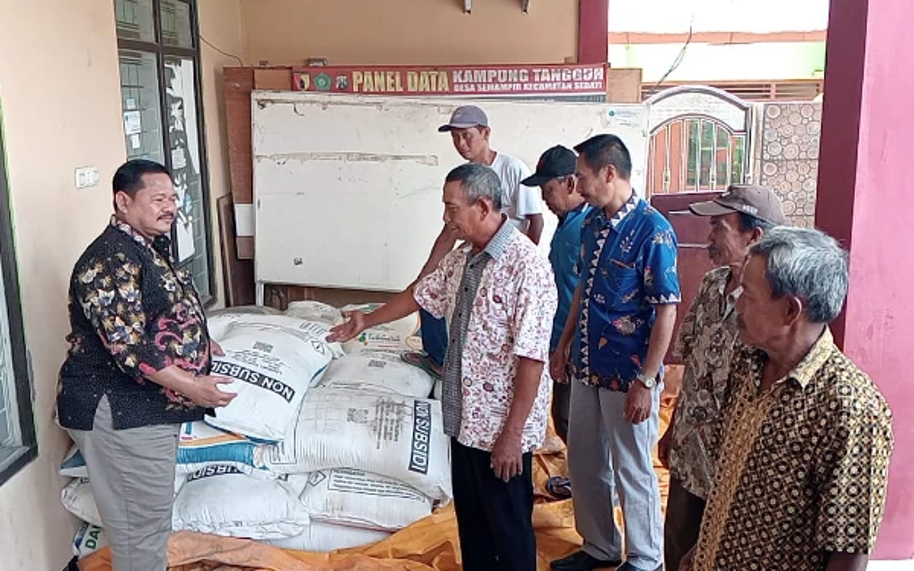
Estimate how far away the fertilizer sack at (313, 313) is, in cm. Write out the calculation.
Edges: (288, 304), (341, 319)
True size ≈ 31.9 cm
Size in the image = √((341 − 288)² + (319 − 304)²) = 55 px
Focal length ≈ 850 px
Distance from the camera = focal length × true size / size in the image = 850 × 31.9 / 55 = 493.0 cm
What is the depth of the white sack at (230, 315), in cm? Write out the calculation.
Edges: (212, 340), (280, 310)
True size ≈ 35.5 cm
Size in the image = √((280 − 212)² + (340 − 310)²) = 74 px
Distance from the camera = focal length × true size / size in the image = 850 × 35.5 / 74 = 407.8 cm
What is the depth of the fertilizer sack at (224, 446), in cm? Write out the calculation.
Edges: (178, 445), (273, 445)
True size ≈ 33.9 cm
Size in the image = 273 − 178 = 95 px
Distance from the camera = focal length × true size / size in the image = 850 × 33.9 / 95 = 303.3 cm
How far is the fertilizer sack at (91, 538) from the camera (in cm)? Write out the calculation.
Edges: (84, 522), (84, 556)
True size ≈ 12.0 cm
Size in the image = 556 − 522 = 34 px
Distance from the camera = focal length × true size / size in the image = 850 × 12.0 / 34 = 300.0 cm
